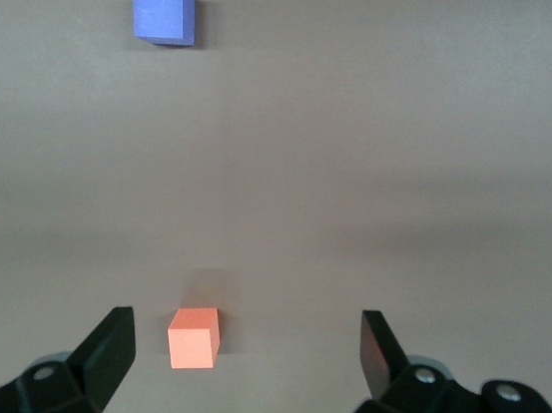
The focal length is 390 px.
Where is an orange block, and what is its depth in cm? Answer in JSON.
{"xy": [193, 330], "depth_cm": 54.4}
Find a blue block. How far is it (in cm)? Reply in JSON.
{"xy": [162, 6], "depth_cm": 45.8}
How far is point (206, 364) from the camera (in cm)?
55.2
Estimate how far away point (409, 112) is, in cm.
53.8
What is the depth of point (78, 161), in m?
0.556
